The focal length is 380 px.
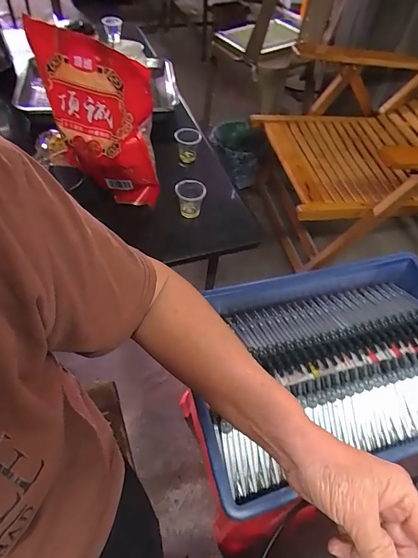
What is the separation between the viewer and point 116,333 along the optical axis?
0.292m

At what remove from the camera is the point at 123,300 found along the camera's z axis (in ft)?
0.970

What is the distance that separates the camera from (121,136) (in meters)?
0.541

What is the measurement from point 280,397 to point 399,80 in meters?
1.289

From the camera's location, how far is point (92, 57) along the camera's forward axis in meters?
0.480

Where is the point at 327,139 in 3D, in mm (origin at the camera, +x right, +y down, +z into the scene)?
(375, -440, 1190)

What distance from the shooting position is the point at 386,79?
1.215 metres

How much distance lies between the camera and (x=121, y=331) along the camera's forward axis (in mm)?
298

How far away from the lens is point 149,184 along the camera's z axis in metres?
0.641

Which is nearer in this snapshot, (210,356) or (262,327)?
(210,356)

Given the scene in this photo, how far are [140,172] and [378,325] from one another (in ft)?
1.469

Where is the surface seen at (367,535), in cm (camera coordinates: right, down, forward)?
(10.2, 16.5, 24.0)

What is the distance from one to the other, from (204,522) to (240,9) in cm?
211.2

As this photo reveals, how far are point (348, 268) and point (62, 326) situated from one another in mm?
486

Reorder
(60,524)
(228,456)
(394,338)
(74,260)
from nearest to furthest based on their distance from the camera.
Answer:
(74,260) < (60,524) < (228,456) < (394,338)

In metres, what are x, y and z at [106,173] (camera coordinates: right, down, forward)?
(-0.163, -0.168, 0.598)

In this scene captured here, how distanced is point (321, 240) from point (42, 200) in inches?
50.83

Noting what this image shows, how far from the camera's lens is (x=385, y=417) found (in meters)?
0.516

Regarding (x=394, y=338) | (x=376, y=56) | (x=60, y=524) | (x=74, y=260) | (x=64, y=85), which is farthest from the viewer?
(x=376, y=56)

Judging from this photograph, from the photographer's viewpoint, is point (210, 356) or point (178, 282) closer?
point (210, 356)

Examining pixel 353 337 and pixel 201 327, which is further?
pixel 353 337

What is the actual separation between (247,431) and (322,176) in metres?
0.935

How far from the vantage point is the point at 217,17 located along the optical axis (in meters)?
2.033
